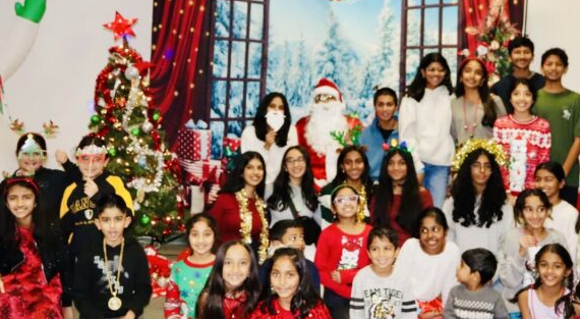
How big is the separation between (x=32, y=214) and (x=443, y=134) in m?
2.72

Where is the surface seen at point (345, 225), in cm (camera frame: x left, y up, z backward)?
(-32, -38, -409)

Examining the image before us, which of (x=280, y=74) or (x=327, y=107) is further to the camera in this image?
(x=280, y=74)

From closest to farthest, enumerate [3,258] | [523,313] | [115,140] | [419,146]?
[523,313] < [3,258] < [419,146] < [115,140]

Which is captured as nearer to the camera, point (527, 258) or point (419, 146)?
point (527, 258)

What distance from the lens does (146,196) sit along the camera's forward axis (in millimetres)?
6418

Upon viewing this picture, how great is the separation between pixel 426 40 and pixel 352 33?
75 centimetres

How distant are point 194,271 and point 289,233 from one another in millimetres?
690

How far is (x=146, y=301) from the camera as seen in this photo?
3.78m

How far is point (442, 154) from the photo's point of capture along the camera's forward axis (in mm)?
4928

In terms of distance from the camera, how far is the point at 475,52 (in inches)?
264

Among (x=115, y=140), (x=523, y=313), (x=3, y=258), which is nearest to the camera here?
(x=523, y=313)

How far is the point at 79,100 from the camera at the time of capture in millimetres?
7640

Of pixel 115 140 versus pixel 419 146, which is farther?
pixel 115 140

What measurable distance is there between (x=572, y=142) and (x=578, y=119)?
0.51 ft

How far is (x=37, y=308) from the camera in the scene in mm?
4108

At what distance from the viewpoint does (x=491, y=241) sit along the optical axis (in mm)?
4195

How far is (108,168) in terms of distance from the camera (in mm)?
6281

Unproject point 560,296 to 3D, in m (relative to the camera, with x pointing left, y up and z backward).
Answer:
(-1.30, -0.66, -3.37)

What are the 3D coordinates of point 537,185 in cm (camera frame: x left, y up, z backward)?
(-145, -15, -411)

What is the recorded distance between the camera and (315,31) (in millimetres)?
7243

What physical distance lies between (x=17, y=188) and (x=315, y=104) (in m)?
2.43

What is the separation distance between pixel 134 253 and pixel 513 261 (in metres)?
2.06
